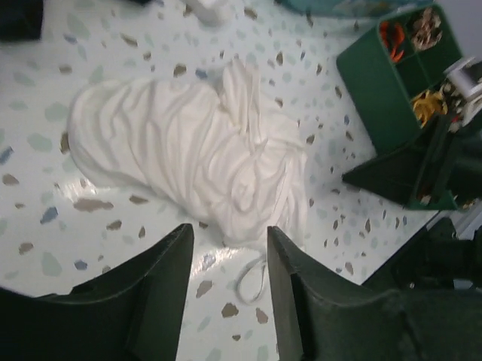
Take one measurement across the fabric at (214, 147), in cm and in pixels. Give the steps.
Real size ≈ 25.5 cm
Edge pixels: (97, 84), (305, 197)
Size in pixels = √((305 − 97)² + (197 − 84)²) = 237 px
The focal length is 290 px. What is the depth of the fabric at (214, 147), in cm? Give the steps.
Distance = focal length × real size / size in pixels = 290 × 25.5 / 237 = 31.2 cm
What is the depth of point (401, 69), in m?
0.49
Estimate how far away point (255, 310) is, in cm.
32.3
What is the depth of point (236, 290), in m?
0.32
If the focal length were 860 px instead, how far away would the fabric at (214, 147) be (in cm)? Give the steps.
Distance = focal length × real size / size in pixels = 860 × 25.5 / 237 = 92.5 cm
